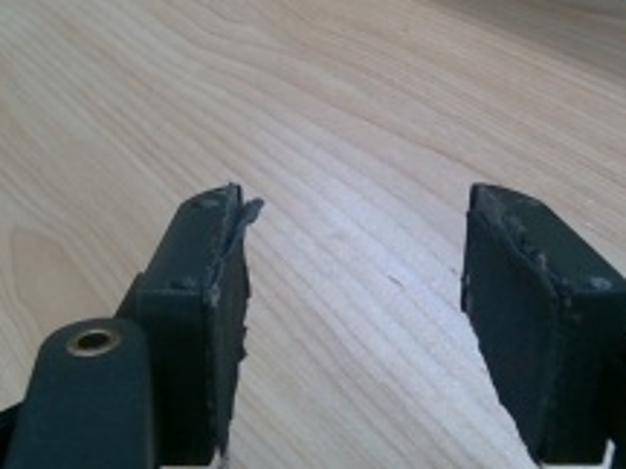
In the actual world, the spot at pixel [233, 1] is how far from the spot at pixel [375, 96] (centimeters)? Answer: 9.8
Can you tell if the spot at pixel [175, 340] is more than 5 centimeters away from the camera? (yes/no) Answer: Yes
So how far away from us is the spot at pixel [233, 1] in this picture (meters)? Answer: 0.285
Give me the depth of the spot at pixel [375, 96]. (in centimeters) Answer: 23.2
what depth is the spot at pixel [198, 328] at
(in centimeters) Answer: 7.4
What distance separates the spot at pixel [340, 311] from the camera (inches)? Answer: 7.5
